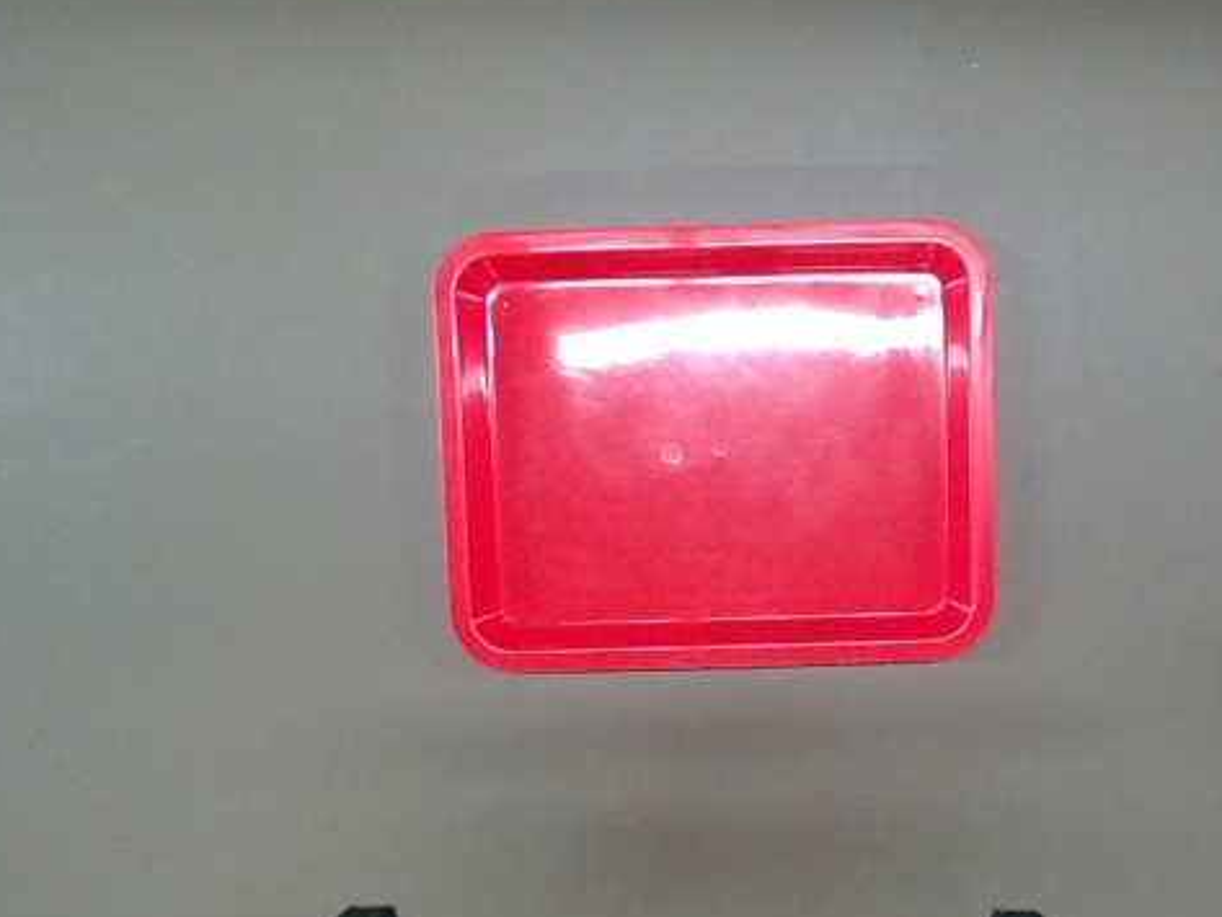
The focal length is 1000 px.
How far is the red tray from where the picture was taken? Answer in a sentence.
The red tray sits about 62.8 centimeters away.
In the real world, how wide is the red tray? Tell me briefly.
Maybe 33.4 centimeters.
